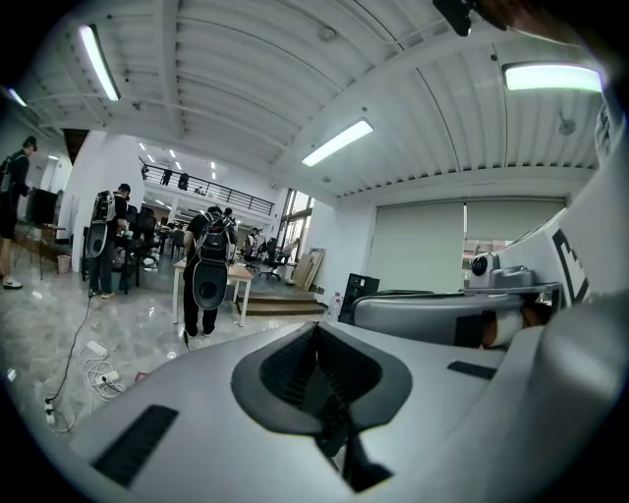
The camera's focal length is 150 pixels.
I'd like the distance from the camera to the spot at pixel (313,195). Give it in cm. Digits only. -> 341.4
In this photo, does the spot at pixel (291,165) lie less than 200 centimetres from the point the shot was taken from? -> no
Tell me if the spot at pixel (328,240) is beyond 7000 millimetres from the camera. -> no
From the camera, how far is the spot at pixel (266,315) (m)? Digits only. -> 2.396
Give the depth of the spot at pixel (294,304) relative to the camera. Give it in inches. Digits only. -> 118.8
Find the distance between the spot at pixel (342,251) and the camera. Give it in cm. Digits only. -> 343.7
